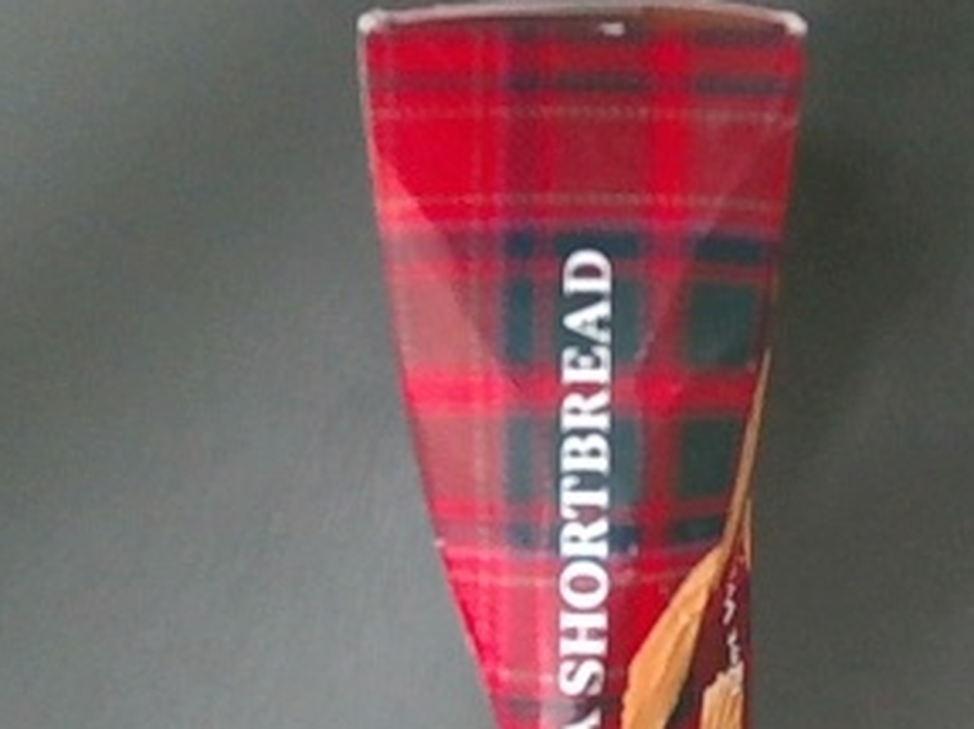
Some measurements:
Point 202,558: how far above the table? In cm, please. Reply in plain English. Measured up from the table, point 202,558 is at 0.0 centimeters.
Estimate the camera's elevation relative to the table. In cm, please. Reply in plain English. The lens's height over the table is 27.1 centimeters.
